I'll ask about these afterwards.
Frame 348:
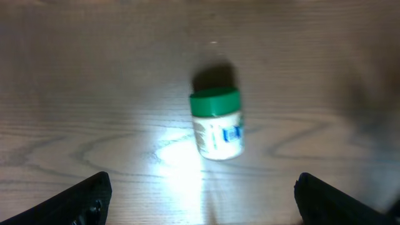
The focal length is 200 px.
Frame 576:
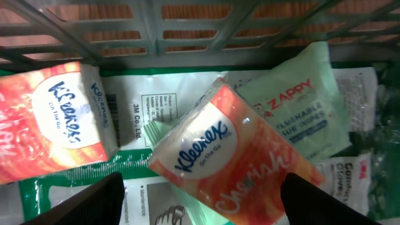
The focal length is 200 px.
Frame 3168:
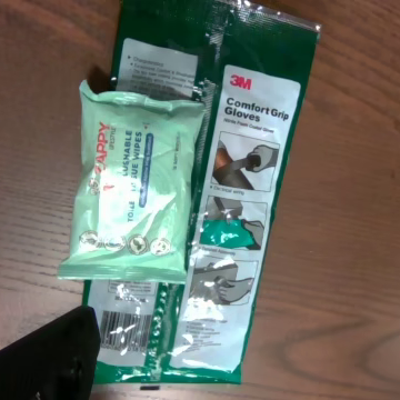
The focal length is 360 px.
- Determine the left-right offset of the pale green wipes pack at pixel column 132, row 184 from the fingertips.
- Left by 8cm.
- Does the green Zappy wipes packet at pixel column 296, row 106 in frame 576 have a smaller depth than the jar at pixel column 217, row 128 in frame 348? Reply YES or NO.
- YES.
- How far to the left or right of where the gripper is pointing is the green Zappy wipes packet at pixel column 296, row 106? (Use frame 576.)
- Right by 6cm.
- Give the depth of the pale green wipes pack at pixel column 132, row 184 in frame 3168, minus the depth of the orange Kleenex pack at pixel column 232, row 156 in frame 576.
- 14cm.
